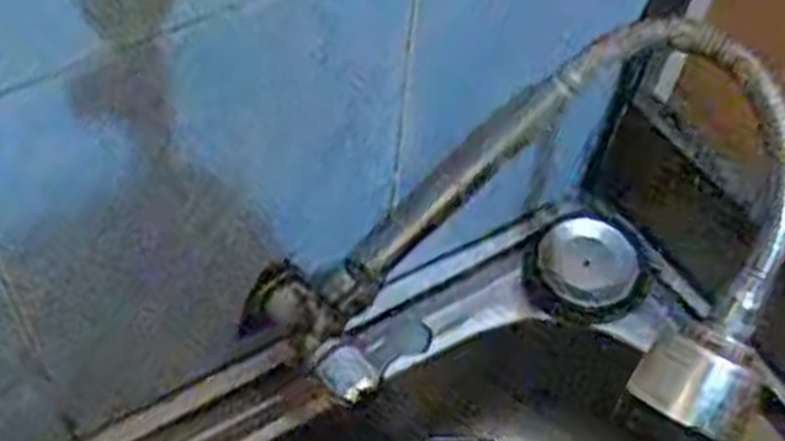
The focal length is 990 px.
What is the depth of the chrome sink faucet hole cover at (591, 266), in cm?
63.0
